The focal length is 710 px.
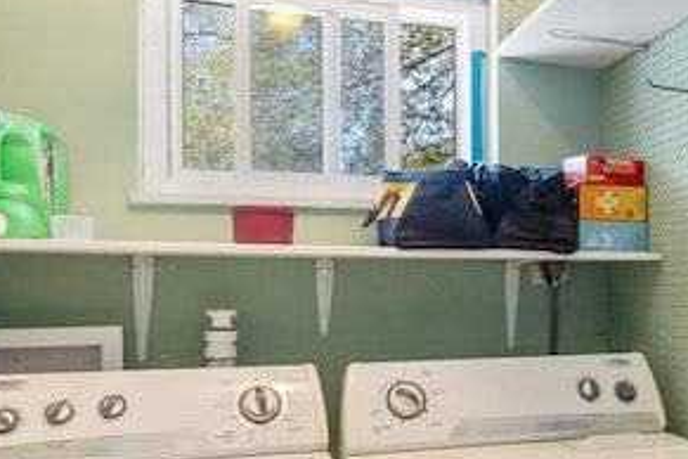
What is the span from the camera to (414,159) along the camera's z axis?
7.45 ft

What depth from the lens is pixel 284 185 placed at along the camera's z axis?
215 cm

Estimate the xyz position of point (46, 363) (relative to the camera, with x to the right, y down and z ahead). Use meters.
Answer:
(-0.69, 0.33, 1.89)

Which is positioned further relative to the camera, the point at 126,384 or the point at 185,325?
the point at 185,325

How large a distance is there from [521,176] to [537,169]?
169mm

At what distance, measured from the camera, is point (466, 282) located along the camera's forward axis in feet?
6.82

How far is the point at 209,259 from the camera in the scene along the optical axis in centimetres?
200

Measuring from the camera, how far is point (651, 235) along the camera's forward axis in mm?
1899

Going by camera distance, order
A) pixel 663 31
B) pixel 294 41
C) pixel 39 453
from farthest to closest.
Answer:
pixel 294 41
pixel 663 31
pixel 39 453

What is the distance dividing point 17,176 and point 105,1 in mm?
564

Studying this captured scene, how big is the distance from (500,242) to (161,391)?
870 mm

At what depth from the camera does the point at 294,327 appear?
2.01 meters

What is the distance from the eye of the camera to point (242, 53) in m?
2.20

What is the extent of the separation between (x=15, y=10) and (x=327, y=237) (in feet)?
3.01

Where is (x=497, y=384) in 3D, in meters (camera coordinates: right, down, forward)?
(0.37, 0.38, 1.67)

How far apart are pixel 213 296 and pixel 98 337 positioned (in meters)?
0.28

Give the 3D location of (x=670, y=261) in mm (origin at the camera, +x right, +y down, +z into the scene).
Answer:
(884, 82, 1798)

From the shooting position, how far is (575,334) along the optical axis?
6.94 feet

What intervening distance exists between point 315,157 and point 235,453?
3.11 ft

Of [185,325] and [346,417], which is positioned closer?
[346,417]

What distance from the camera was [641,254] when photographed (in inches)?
71.5

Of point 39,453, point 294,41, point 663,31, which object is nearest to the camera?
point 39,453

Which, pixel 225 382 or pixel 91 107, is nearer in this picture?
pixel 225 382
